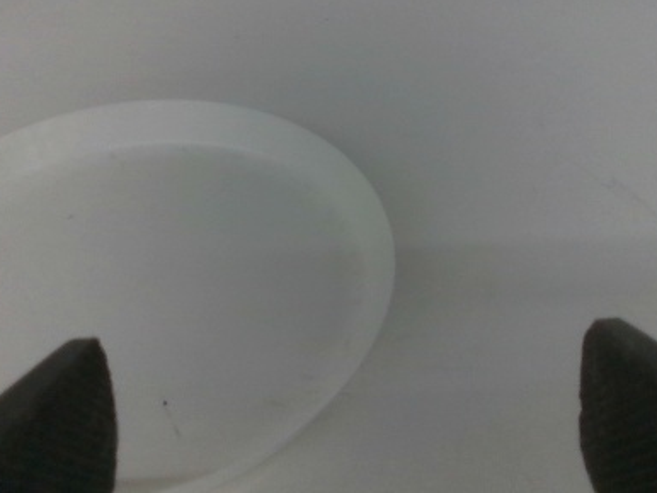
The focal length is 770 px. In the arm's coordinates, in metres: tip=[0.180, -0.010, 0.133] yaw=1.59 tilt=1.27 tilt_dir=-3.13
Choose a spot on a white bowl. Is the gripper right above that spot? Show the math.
White bowl: at (125, 289)
Where the gripper would land: below the picture
Offset right in the picture ≈ -0.077 m
Offset up in the picture ≈ 0.122 m
Picture right, in the arm's axes = (cos(yaw), sin(yaw)) = (cos(1.59), sin(1.59)) = (-0.019, 1.000)
Picture up, in the arm's axes = (-sin(yaw), cos(yaw)) = (-1.000, -0.019)
Move = offset right * picture right + offset up * picture up = -0.077 * (-0.019, 1.000) + 0.122 * (-1.000, -0.019) = (-0.121, -0.079) m
Goal = tip + move = (0.180, -0.010) + (-0.121, -0.079) = (0.059, -0.089) m
Length of the move = sqrt((-0.121)^2 + (-0.079)^2) = 0.145 m
Lined up (within 0.02 m)? 0.145 >= 0.02, so no
